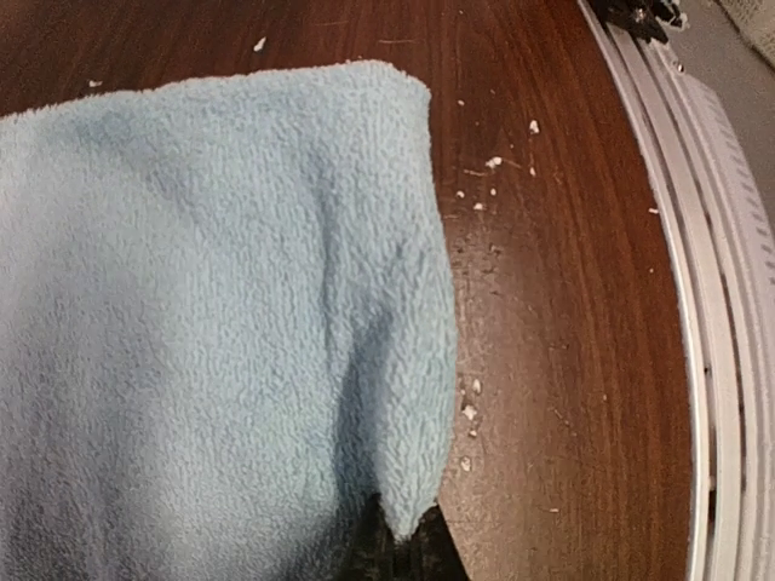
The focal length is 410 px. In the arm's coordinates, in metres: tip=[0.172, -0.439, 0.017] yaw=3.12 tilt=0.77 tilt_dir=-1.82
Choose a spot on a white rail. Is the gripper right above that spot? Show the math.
White rail: pixel (727, 303)
Going straight down, the gripper lands at: (395, 507)
Gap right in the image ~ 0.170 m
Gap up in the image ~ 0.071 m
Image right, in the arm's axes = (cos(yaw), sin(yaw)) = (cos(3.12), sin(3.12)) = (-1.000, 0.022)
Image up, in the arm's axes = (-sin(yaw), cos(yaw)) = (-0.022, -1.000)
Move = gap right * image right + gap up * image up = 0.170 * (-1.000, 0.022) + 0.071 * (-0.022, -1.000) = (-0.172, -0.067) m
New position = tip + move = (0.172, -0.439) + (-0.172, -0.067) = (0.000, -0.506) m
Length of the move = sqrt((-0.172)**2 + (-0.067)**2) = 0.185 m
Lined up (within 0.02 m)? 0.185 >= 0.02, so no
